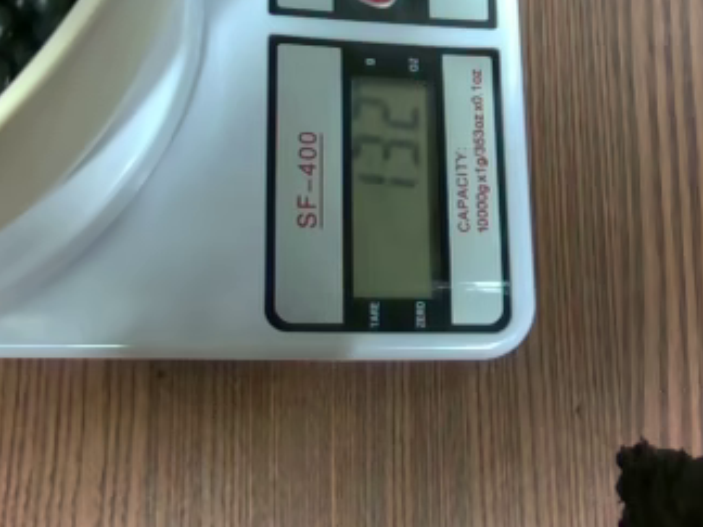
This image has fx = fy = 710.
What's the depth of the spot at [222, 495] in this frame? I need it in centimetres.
16.8 cm

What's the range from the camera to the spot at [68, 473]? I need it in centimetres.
16.6 cm

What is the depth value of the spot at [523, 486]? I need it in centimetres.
17.4 cm

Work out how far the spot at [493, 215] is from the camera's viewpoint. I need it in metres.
0.164 m

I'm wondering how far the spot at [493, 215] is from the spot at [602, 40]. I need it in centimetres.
6.5 cm

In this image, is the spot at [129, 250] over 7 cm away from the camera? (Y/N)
Y

